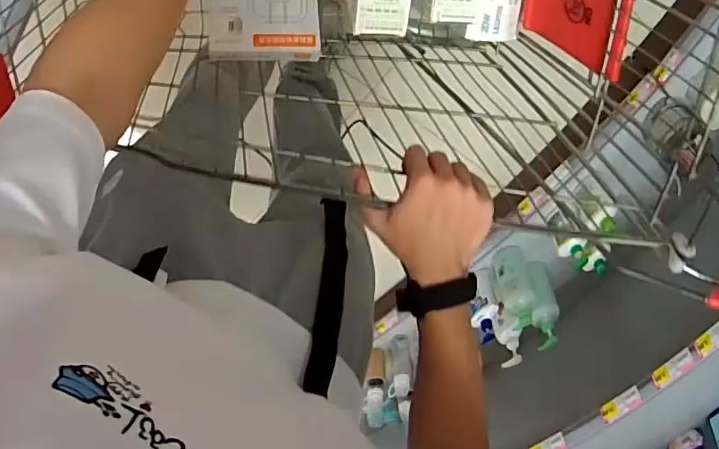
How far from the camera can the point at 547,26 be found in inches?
23.63

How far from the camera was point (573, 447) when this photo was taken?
99.7 cm

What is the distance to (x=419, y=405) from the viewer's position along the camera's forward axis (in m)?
0.499

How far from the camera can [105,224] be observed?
56.5cm

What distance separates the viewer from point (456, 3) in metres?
0.580

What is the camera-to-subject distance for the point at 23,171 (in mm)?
235

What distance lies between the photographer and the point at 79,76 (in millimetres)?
297

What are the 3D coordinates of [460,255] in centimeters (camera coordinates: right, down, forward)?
(9.4, 3.1, 50.6)

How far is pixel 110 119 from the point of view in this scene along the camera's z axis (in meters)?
0.330

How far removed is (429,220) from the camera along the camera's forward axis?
1.607ft
